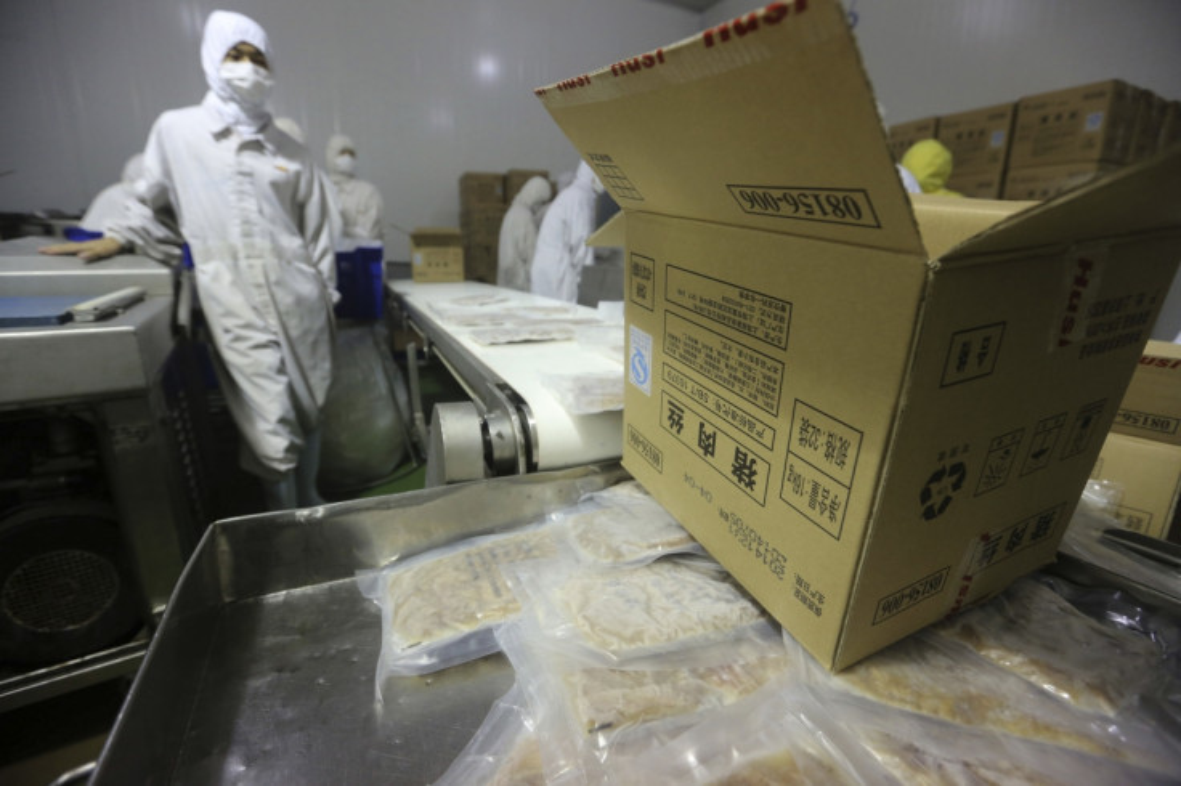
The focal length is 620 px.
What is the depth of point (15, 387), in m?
0.864
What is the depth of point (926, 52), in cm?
265.8
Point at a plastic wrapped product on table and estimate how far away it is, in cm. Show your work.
Location: (1059, 647)
Edges: (957, 615), (1157, 682)
Size in pixels = sqrt((1157 - 957)**2 + (682 - 615)**2) = 211 px
Real size ~ 19.3 cm
Depth = focal length * real size / size in pixels = 620 * 19.3 / 211 = 56.7 cm
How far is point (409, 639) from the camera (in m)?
0.578
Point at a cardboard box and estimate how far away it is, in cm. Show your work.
Location: (1075, 125)
Edges: (1013, 141), (1140, 108)
Size in pixels = sqrt((1140 - 1013)**2 + (141 - 108)**2) = 131 px
Real size ~ 41.3 cm
Depth = focal length * real size / size in pixels = 620 * 41.3 / 131 = 195.5 cm
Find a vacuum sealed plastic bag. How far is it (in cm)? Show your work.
Location: (636, 607)
Edges: (514, 591), (764, 616)
Size in pixels = sqrt((764 - 514)**2 + (616 - 591)**2) = 251 px
Real size ~ 24.7 cm
Depth = focal length * real size / size in pixels = 620 * 24.7 / 251 = 61.0 cm
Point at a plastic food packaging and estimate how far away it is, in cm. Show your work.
Location: (626, 696)
Edges: (530, 709), (787, 671)
Size in pixels = sqrt((787 - 530)**2 + (709 - 671)**2) = 260 px
Real size ~ 22.5 cm
Depth = focal length * real size / size in pixels = 620 * 22.5 / 260 = 53.7 cm
